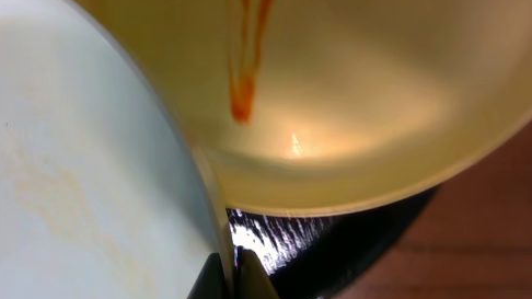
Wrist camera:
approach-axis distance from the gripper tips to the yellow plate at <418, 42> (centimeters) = 7
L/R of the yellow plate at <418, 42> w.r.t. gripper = right
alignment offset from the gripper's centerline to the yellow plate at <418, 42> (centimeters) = 7 to the right / 5 up
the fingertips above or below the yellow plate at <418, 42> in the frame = below
